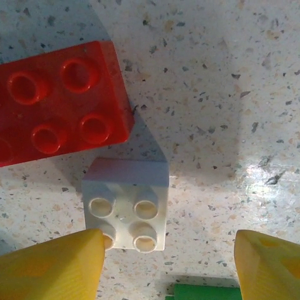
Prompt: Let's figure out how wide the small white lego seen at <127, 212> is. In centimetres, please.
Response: Best guess: 3.1 centimeters.

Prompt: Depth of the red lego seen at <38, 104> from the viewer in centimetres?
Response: Roughly 7.6 centimeters.

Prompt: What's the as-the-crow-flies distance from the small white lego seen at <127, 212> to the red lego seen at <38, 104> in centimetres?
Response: About 4.9 centimeters.

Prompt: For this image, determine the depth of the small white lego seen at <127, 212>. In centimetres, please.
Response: Looks like 9.5 centimeters.

